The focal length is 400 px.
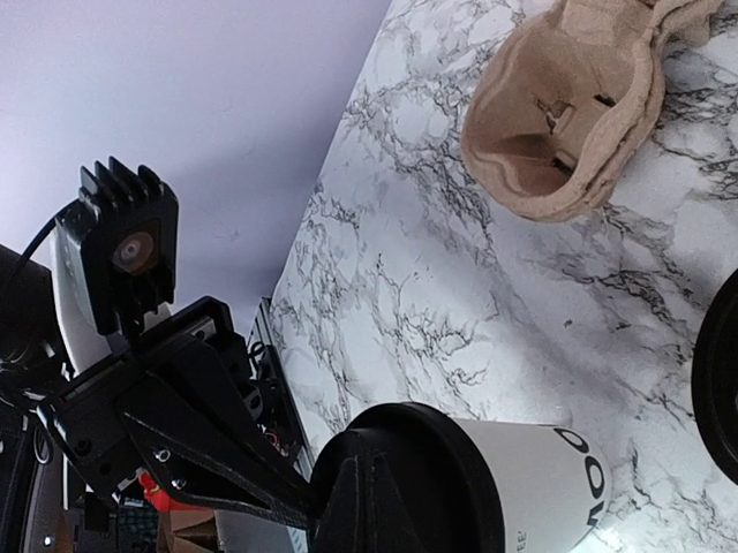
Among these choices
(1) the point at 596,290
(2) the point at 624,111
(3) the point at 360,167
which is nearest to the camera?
(2) the point at 624,111

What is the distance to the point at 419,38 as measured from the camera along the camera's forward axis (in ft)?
1.274

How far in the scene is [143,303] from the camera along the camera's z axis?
121 millimetres

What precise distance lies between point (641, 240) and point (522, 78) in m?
0.106

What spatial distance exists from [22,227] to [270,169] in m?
0.422

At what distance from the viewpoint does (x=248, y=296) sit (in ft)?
2.220

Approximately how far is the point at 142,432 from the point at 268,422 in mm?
402

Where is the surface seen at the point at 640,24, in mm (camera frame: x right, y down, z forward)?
(121, -107, 118)

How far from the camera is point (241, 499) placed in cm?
13.2

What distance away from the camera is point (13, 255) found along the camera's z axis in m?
0.151

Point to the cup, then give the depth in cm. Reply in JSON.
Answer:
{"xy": [542, 484], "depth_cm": 10.8}

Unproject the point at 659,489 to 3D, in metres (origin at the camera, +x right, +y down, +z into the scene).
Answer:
(0.130, 0.093, 0.120)

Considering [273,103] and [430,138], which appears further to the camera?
[273,103]

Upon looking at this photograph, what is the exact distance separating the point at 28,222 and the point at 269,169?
407 millimetres

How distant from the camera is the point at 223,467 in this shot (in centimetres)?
11.8

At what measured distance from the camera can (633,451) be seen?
0.450 feet

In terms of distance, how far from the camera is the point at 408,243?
0.332 m

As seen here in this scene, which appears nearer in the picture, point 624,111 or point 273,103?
point 624,111
